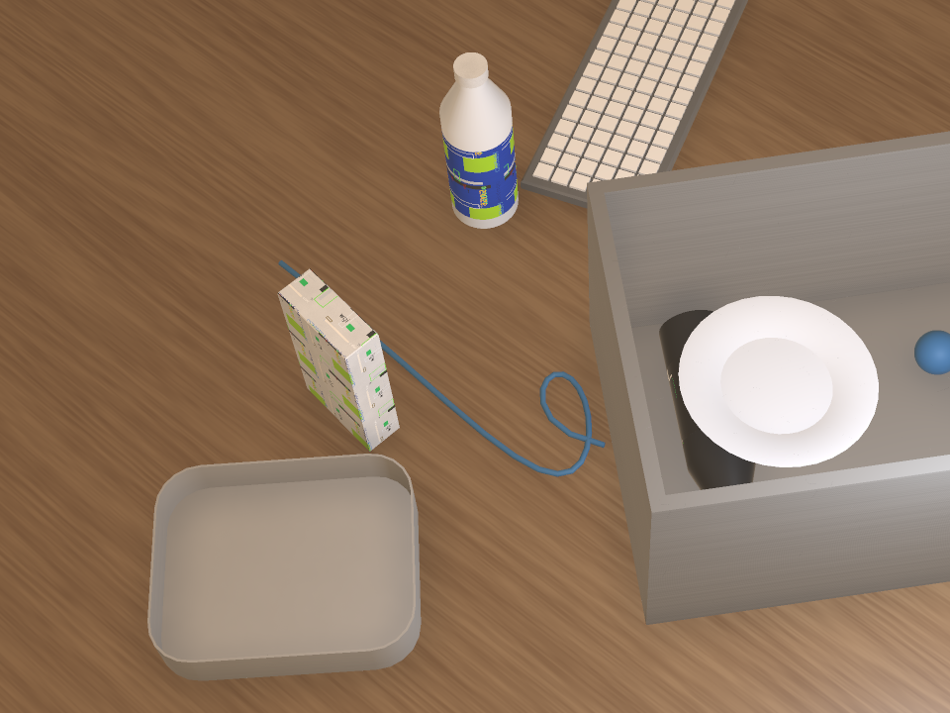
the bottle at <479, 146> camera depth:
1.5 m
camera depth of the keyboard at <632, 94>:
1.7 m
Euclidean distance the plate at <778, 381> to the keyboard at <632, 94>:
0.4 m
